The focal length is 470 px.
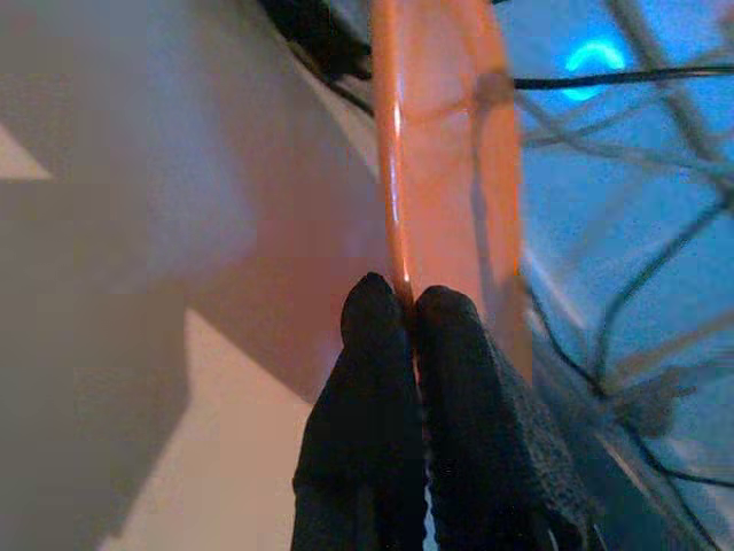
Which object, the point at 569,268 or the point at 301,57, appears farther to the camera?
the point at 569,268

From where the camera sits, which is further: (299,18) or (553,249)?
(553,249)

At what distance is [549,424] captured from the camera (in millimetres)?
68

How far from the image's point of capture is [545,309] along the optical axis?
447 mm

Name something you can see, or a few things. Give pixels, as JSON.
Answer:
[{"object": "plate", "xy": [436, 137]}]

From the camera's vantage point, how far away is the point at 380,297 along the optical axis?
8.4cm

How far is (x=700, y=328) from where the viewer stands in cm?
43.5

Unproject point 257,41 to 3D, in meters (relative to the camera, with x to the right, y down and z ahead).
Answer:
(-0.071, -0.149, 0.292)

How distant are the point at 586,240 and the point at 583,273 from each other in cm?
3.3

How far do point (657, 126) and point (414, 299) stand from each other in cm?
37.3

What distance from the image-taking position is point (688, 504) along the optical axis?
0.516 metres

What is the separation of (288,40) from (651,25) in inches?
10.69

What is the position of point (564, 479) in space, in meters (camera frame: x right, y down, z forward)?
(0.026, 0.027, 0.061)

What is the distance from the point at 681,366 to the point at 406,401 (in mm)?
496

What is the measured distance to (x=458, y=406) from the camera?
0.218 feet

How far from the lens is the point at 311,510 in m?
0.058

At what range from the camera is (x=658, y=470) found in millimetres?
502

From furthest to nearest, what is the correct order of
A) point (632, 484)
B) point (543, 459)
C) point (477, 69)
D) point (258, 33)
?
point (632, 484)
point (258, 33)
point (477, 69)
point (543, 459)
